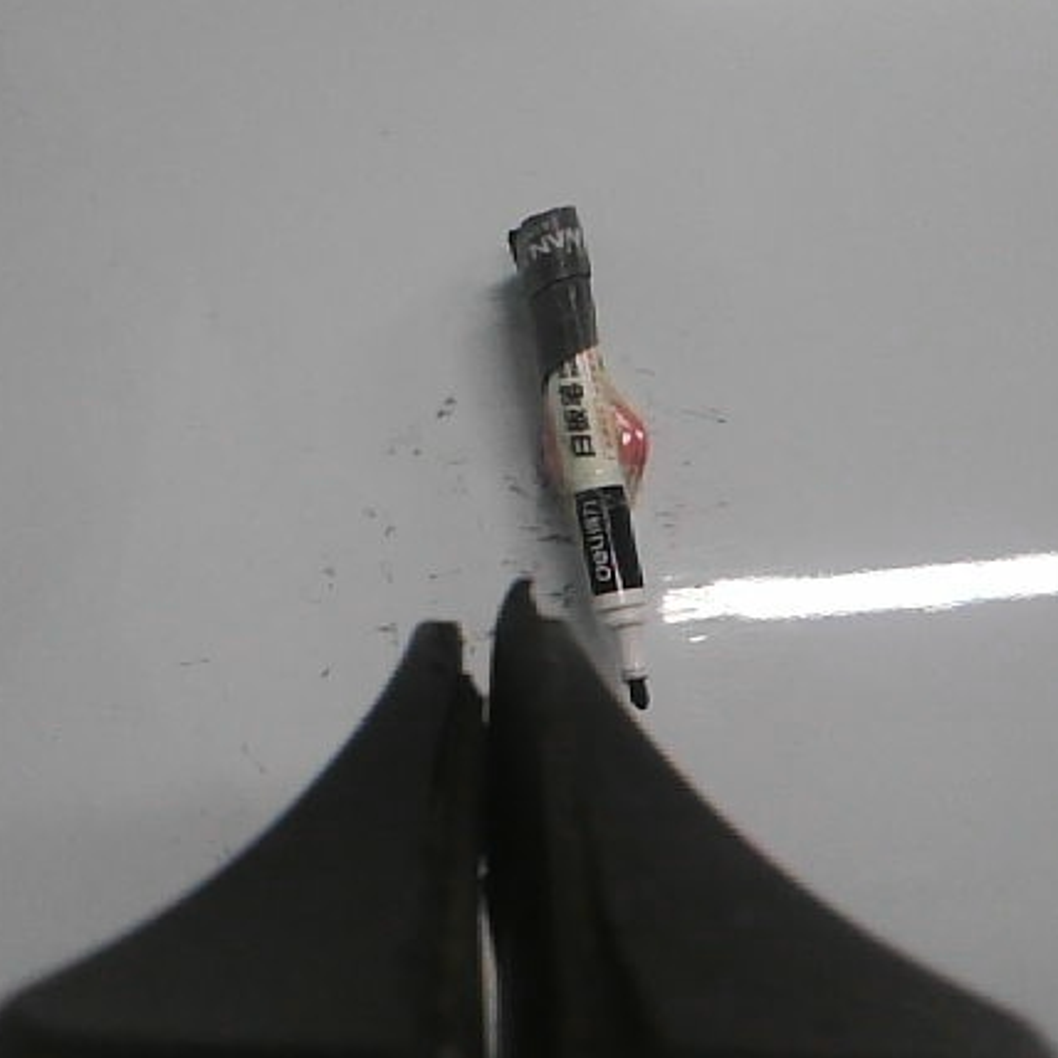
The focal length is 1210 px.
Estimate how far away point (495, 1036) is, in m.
0.103
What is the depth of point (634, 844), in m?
0.079
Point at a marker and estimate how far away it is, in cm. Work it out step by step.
Pixel: (592, 441)
Endpoints: (525, 220), (646, 612)
Size in the image = √((646 - 525)² + (612 - 220)²) = 410 px
True size ≈ 11.2 cm
Depth = focal length × true size / size in the image = 1210 × 11.2 / 410 = 33.1 cm
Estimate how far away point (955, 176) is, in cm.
35.8
